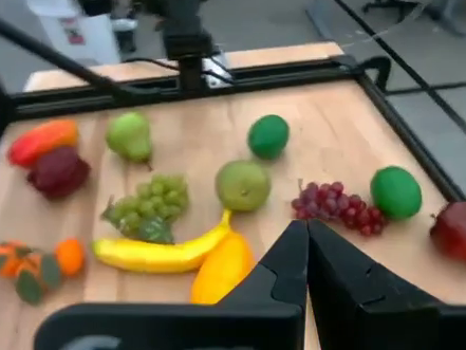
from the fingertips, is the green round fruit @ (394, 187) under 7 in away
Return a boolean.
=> False
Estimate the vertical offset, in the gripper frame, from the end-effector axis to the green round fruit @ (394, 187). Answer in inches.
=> Down: 5.1 in
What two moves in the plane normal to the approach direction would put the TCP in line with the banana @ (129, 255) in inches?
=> Left: 7.5 in; down: 7.5 in
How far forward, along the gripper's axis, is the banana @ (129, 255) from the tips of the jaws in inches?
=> 10.6 in
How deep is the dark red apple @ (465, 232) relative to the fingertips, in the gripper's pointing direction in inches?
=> 10.7 in
